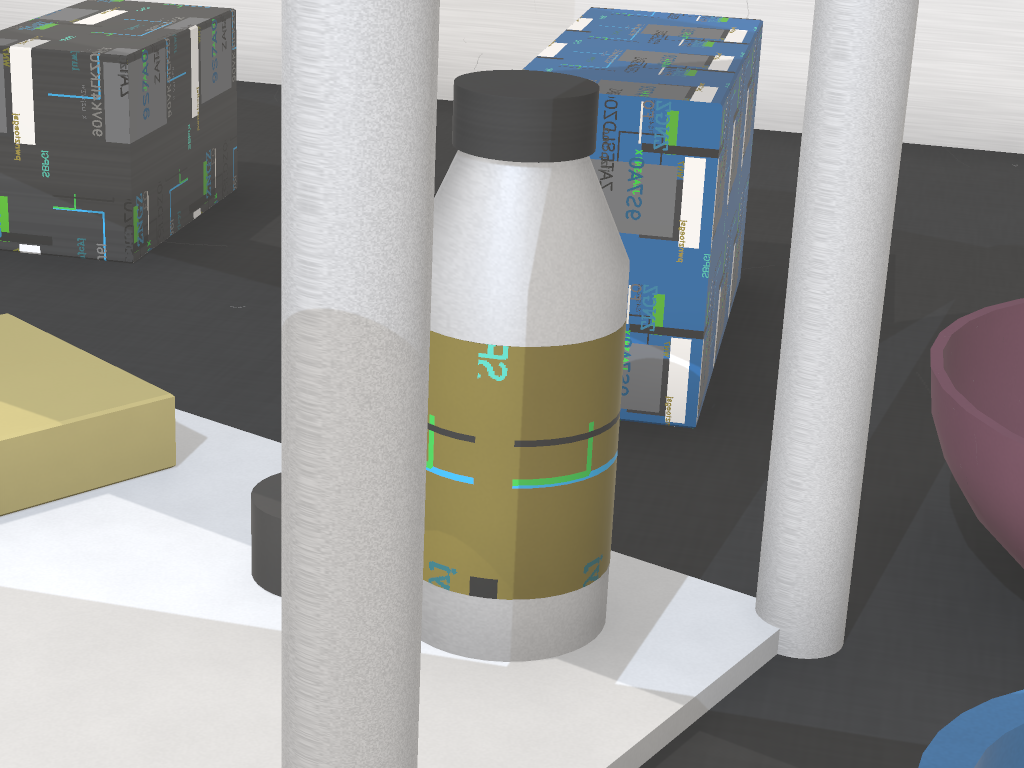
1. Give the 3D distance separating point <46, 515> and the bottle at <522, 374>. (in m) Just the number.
0.148
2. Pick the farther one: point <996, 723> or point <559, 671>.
point <559, 671>
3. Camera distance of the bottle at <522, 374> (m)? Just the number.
0.377
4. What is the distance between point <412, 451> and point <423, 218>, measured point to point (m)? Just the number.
0.034
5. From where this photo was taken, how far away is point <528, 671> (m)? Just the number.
0.397
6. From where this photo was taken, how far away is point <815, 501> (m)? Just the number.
0.407
